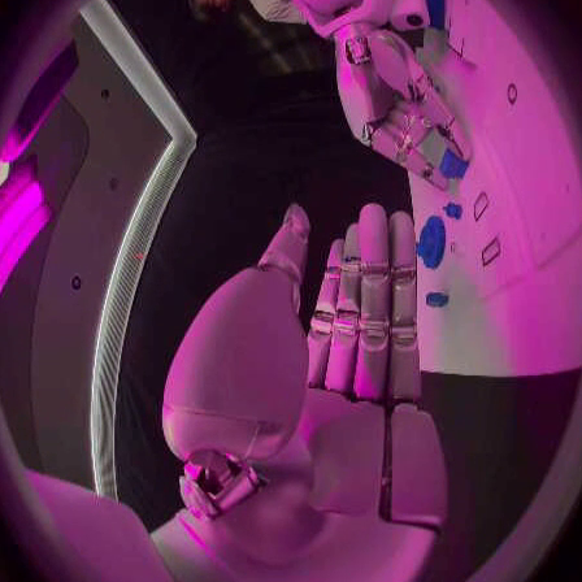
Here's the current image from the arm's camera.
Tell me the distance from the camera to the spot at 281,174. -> 31.2 inches
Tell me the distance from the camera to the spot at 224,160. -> 39.2 inches
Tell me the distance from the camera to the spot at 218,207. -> 34.5 inches
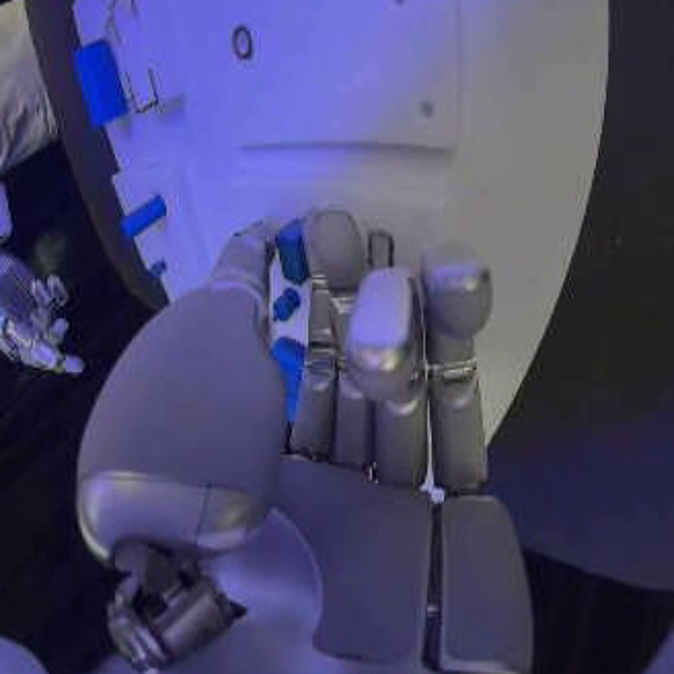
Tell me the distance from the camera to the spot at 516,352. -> 4.6 inches
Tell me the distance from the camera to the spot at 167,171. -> 6.6 inches
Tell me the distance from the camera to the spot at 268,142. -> 4.4 inches
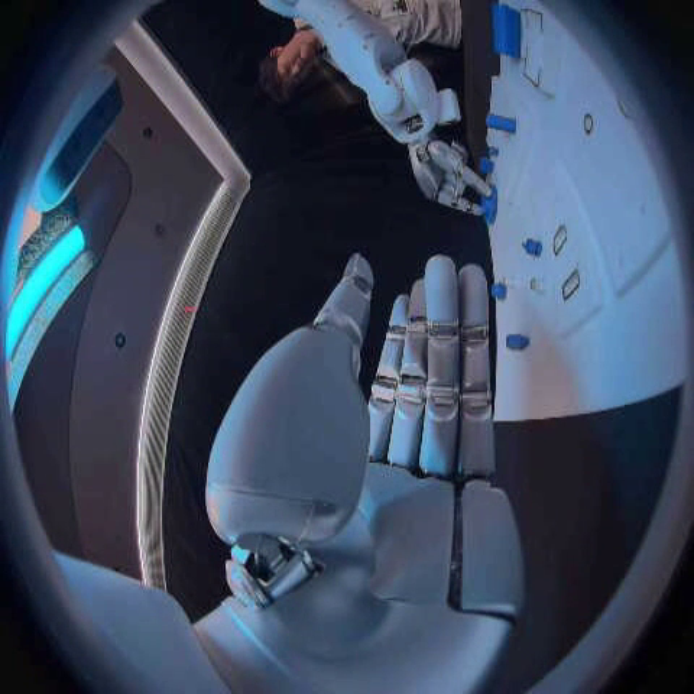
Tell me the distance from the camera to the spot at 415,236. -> 26.3 inches
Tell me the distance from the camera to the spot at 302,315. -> 29.3 inches
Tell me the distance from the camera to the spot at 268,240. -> 37.8 inches
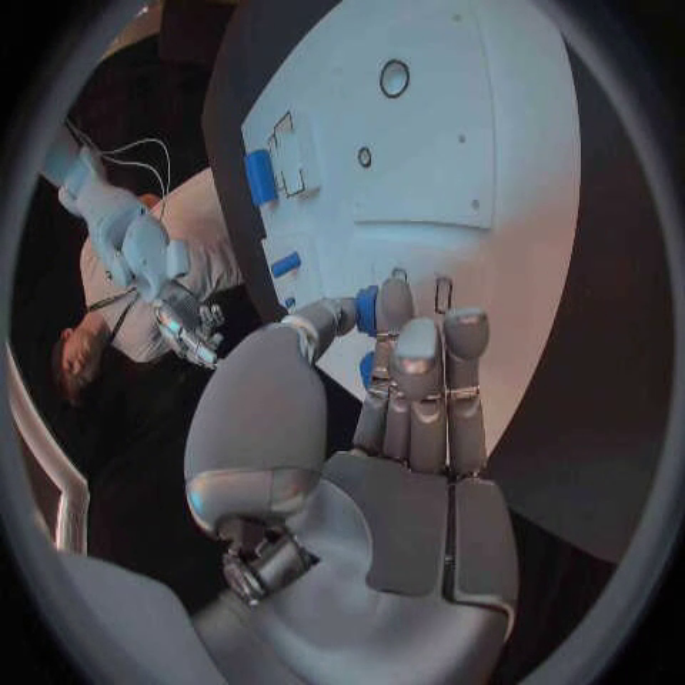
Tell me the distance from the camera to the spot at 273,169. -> 8.1 inches
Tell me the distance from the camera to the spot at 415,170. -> 3.8 inches
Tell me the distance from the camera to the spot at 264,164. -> 7.9 inches
